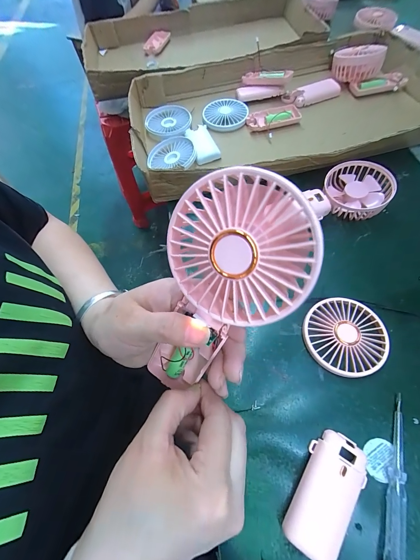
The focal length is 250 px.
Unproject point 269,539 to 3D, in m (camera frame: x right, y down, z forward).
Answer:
(0.052, 0.226, 0.221)

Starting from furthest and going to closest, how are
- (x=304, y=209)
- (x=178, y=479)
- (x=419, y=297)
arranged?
(x=419, y=297), (x=178, y=479), (x=304, y=209)

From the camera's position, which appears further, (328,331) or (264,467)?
(328,331)

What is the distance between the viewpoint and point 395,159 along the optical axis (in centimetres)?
41.7

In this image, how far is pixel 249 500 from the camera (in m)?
0.234

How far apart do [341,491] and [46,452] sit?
0.237 m

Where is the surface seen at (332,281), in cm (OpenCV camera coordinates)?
(16.0, 0.2, 33.0)

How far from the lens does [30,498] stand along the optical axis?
0.154 meters

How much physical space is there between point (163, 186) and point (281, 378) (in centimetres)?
31.0

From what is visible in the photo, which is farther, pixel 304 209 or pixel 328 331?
pixel 328 331

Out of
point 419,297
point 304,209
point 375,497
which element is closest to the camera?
point 304,209

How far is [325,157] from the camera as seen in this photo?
14.82 inches

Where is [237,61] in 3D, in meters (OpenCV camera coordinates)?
(0.054, -0.431, 0.499)

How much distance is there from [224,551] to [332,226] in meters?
0.382

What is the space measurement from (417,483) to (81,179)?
1.717m

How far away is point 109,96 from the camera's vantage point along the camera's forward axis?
20.28 inches

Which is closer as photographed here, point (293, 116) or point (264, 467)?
point (264, 467)

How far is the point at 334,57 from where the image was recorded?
0.494 meters

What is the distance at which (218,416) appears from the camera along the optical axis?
6.77 inches

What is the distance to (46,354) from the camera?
18.8 cm

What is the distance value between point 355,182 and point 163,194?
28.5 cm

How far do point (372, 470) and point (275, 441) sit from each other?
0.293 ft

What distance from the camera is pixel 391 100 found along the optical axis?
48.8 cm
